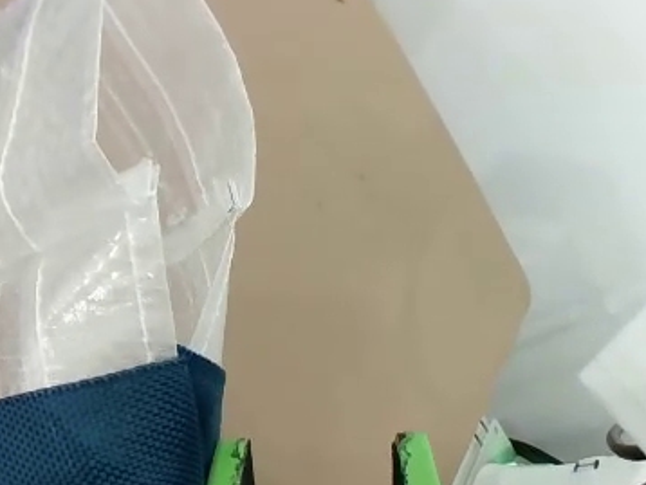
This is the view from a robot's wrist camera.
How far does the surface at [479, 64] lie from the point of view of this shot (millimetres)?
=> 1208 mm
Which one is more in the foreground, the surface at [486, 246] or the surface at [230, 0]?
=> The surface at [230, 0]
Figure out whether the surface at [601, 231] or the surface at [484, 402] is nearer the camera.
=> The surface at [484, 402]
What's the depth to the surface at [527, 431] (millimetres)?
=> 1524 mm
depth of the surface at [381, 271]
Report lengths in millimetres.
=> 612 mm
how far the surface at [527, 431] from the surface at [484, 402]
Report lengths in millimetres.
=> 958 mm
